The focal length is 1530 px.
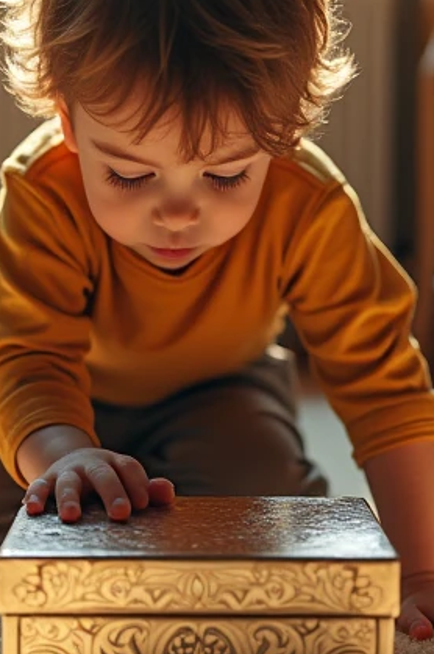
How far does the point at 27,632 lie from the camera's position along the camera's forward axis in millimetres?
806

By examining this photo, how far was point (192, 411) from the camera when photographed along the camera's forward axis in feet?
3.94

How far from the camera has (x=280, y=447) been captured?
3.91 ft

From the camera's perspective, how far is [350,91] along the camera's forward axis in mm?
2509

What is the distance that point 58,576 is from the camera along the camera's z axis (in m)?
0.78

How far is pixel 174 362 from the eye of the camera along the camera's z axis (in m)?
1.17

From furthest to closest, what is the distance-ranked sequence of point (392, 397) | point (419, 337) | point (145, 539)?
point (419, 337) → point (392, 397) → point (145, 539)

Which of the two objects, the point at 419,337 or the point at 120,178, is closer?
the point at 120,178

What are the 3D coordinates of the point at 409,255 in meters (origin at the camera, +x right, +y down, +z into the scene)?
(0.33, -0.13, 2.68)

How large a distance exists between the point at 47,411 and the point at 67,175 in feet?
0.60

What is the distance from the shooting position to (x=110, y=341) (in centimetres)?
113

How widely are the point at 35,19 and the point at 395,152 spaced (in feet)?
5.71

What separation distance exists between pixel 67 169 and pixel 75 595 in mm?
380

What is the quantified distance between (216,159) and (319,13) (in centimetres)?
13

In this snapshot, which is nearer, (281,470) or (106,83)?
(106,83)

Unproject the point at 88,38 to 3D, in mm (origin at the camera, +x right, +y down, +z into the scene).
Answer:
(-78, -174, 912)

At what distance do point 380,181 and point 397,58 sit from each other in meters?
0.25

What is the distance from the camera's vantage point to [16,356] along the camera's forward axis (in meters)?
1.04

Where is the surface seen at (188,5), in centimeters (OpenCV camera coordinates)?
(-2, -19, 90)

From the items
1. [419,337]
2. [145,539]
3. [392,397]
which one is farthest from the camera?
[419,337]

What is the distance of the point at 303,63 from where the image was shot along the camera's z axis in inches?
37.5

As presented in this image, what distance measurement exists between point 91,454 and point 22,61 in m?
0.30

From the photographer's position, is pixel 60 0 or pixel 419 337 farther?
pixel 419 337
